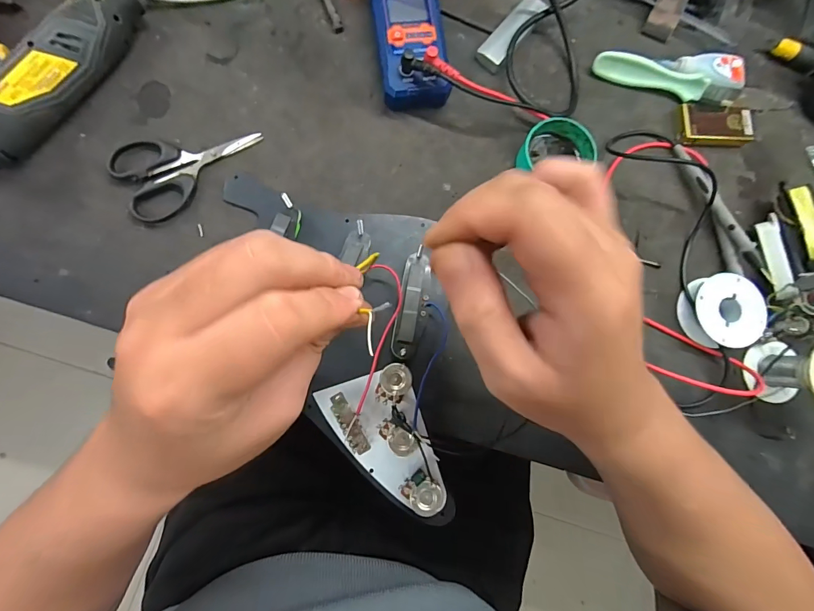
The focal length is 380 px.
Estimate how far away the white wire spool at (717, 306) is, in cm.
32.4
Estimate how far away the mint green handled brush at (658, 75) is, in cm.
35.1
